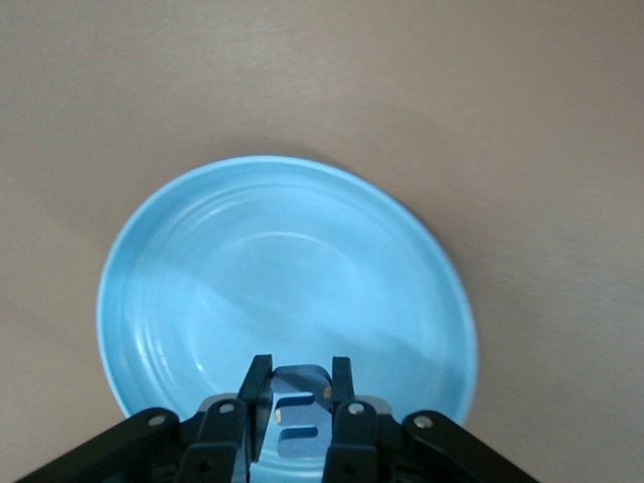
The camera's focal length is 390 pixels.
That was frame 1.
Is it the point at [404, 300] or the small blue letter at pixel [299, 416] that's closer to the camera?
The small blue letter at pixel [299, 416]
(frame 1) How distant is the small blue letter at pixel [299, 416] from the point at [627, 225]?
Around 6.8 inches
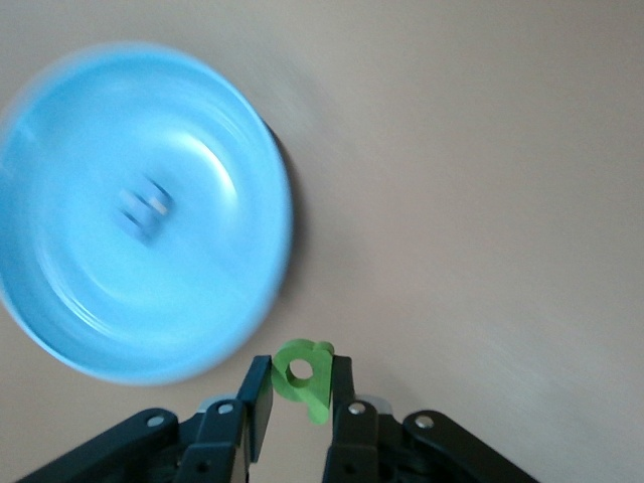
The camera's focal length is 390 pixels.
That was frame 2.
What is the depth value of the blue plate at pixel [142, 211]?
Around 9.8 inches
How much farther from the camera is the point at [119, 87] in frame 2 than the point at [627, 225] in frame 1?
2.4 inches
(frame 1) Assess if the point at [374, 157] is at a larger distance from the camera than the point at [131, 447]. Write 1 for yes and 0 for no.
1
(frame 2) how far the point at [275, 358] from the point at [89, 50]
Around 9.8 inches
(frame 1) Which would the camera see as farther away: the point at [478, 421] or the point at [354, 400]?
The point at [478, 421]
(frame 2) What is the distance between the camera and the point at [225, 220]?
Around 9.5 inches
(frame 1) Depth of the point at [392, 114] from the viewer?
Around 7.4 inches
